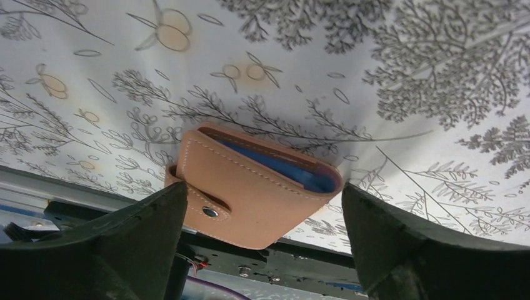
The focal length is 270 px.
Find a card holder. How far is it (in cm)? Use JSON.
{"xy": [250, 202], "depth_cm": 14.3}
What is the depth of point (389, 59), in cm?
8.6
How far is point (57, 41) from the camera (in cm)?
9.8
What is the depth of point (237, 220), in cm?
16.2
